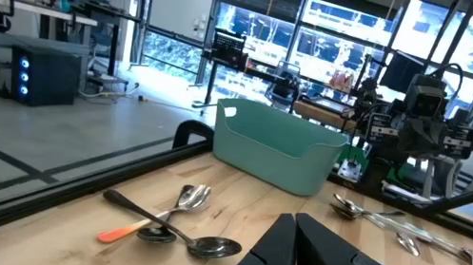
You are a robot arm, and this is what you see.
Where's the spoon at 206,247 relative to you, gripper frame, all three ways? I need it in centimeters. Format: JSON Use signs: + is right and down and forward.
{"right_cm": -7.8, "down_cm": 14.4, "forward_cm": 20.5}
